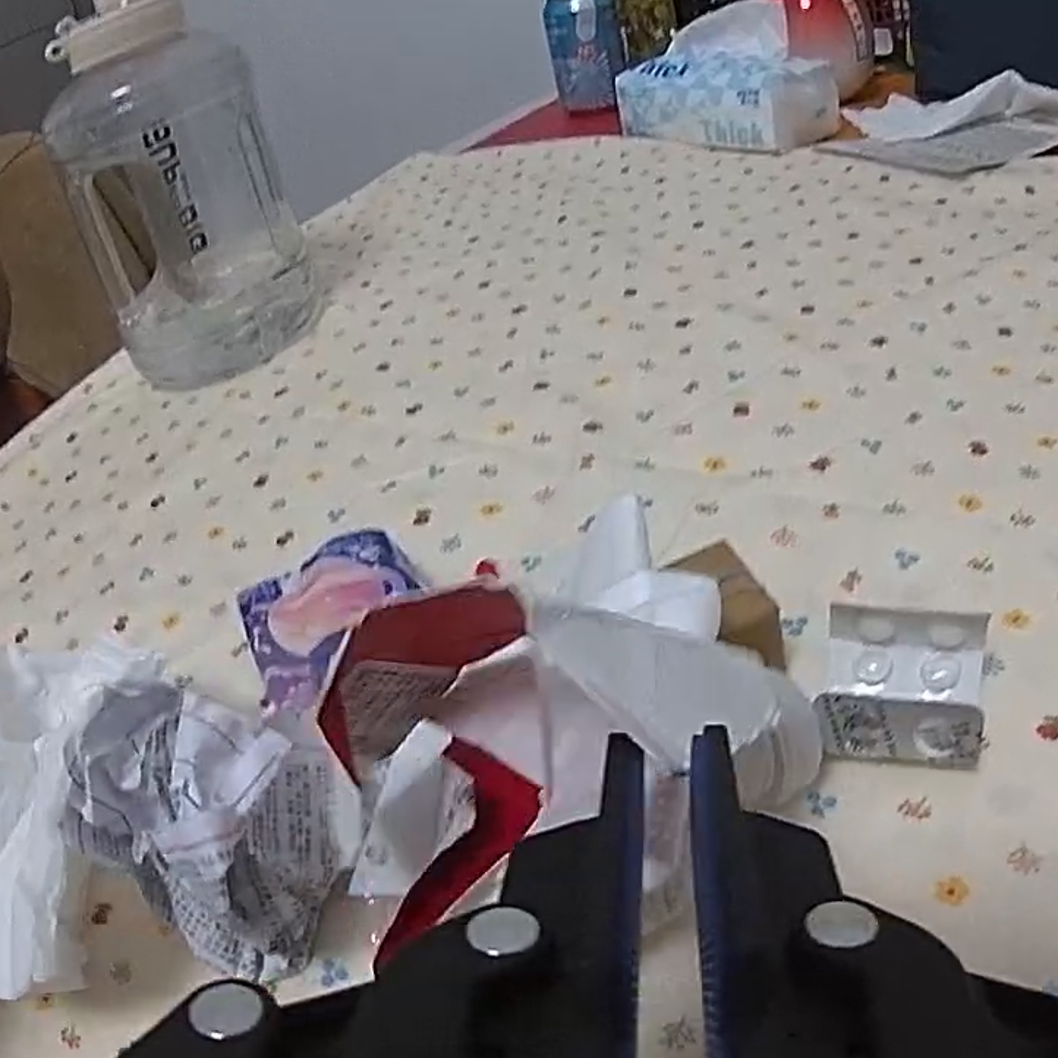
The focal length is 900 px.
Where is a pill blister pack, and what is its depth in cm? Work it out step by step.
Location: (903, 671)
Endpoints: (826, 680), (980, 691)
Size in the image = √((980 - 826)² + (691 - 680)²) = 154 px
True size ≈ 3.8 cm
Depth = focal length × true size / size in the image = 900 × 3.8 / 154 = 22.2 cm
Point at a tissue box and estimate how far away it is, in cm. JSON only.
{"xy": [724, 95], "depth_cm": 55.3}
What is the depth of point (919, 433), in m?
0.313
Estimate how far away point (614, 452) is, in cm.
32.8
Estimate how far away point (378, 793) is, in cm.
15.6
